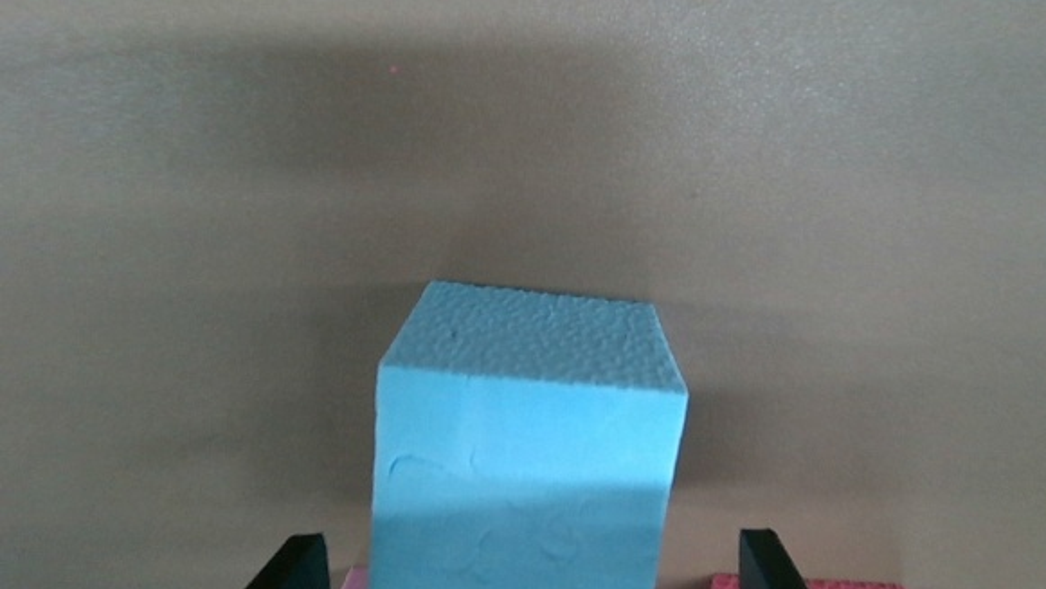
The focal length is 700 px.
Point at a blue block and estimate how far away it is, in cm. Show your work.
Location: (530, 407)
Opposite edges: (377, 455), (669, 480)
Size in the image = sqrt((669 - 377)**2 + (480 - 455)**2) = 293 px
Physical size ~ 5.7 cm
Distance = focal length * physical size / size in the image = 700 * 5.7 / 293 = 13.6 cm
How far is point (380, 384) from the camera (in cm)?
13.2
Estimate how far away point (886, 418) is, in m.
0.197
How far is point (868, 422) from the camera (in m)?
0.197
